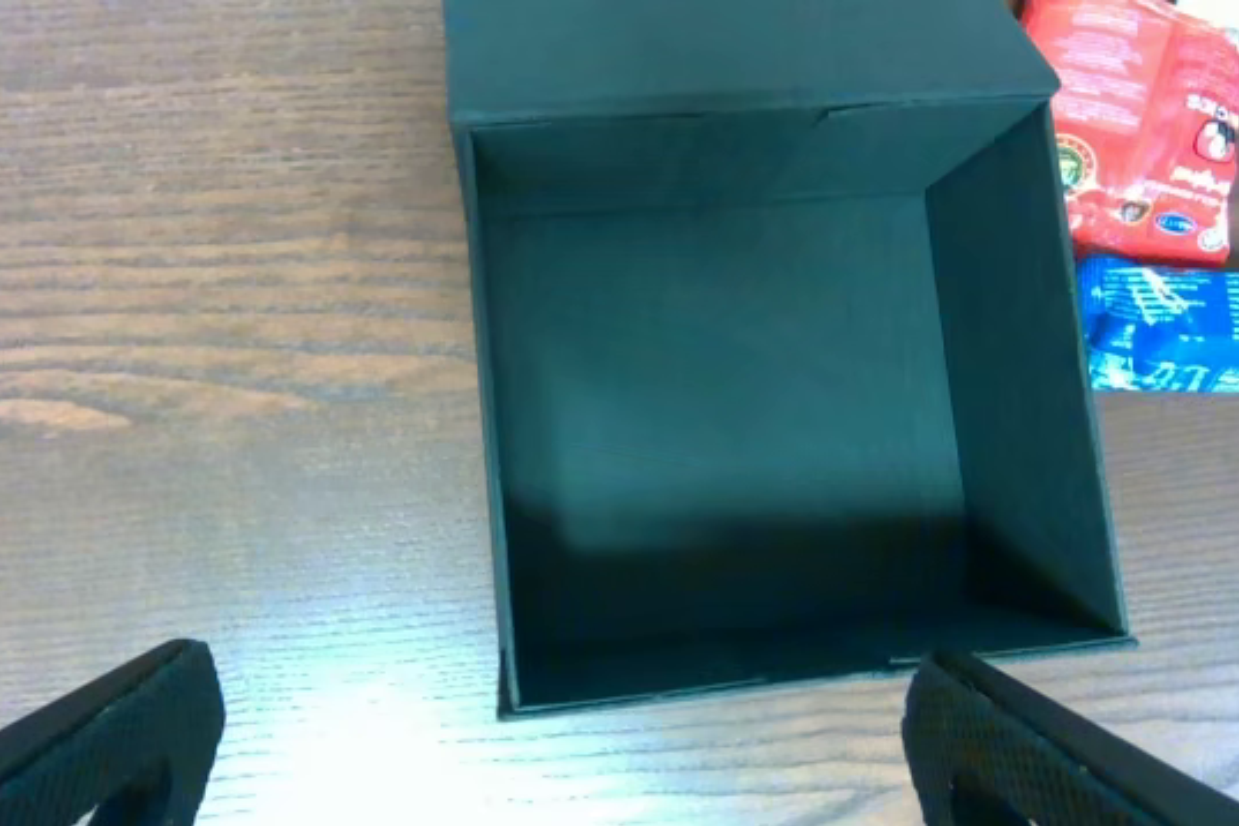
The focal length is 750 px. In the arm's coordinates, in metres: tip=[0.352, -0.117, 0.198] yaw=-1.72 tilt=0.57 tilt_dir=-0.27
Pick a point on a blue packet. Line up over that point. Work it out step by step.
Blue packet: pixel (1184, 326)
Going straight down, the gripper lands at: (513, 557)
Error right in the image ≈ 0.255 m
Error up in the image ≈ 0.090 m
Image right, in the arm's axes = (cos(yaw), sin(yaw)) = (cos(-1.72), sin(-1.72)) = (-0.149, -0.989)
Image up, in the arm's axes = (-sin(yaw), cos(yaw)) = (0.989, -0.149)
Move = error right × image right + error up × image up = 0.255 × (-0.149, -0.989) + 0.090 × (0.989, -0.149) = (0.051, -0.266) m
Target = tip + move = (0.352, -0.117) + (0.051, -0.266) = (0.403, -0.383) m
Distance to move = √(0.051² + (-0.266)²) = 0.271 m
Already lined up (within 0.02 m)? 0.271 ≥ 0.02, so no
